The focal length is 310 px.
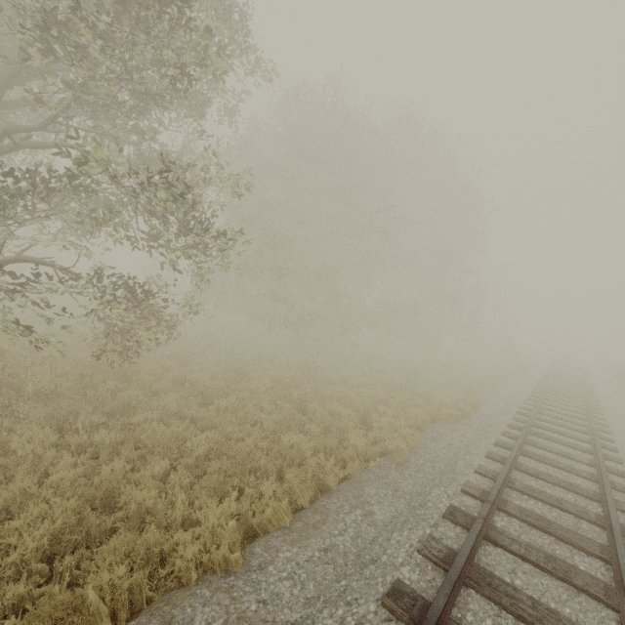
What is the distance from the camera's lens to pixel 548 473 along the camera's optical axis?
6711 millimetres

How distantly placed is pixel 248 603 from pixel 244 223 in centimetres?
1615

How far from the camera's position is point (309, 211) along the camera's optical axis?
19.6 meters

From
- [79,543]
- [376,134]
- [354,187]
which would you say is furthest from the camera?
[376,134]

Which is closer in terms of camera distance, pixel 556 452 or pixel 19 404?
pixel 19 404

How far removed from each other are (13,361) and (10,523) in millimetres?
6926

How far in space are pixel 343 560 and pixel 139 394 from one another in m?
6.59

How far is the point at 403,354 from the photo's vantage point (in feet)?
75.8

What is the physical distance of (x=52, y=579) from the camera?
12.1ft

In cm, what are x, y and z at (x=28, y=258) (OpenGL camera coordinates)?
(-686, 131, -756)

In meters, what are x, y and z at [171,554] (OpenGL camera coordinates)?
(-1.80, -3.08, -3.99)

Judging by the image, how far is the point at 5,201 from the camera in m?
5.60

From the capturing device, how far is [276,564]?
12.1 feet

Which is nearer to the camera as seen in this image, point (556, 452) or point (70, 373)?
point (556, 452)

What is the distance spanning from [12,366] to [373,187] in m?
18.5

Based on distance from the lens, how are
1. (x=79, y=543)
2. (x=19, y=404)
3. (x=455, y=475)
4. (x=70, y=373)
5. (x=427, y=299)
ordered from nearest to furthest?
(x=79, y=543)
(x=455, y=475)
(x=19, y=404)
(x=70, y=373)
(x=427, y=299)

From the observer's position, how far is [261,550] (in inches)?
154

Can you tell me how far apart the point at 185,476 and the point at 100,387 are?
13.2 feet

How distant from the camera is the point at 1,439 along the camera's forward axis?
5340 millimetres

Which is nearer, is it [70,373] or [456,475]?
[456,475]

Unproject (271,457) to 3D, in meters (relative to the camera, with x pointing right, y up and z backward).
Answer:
(-0.83, -2.97, -6.41)

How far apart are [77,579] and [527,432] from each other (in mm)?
10291

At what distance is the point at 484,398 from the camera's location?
12930mm
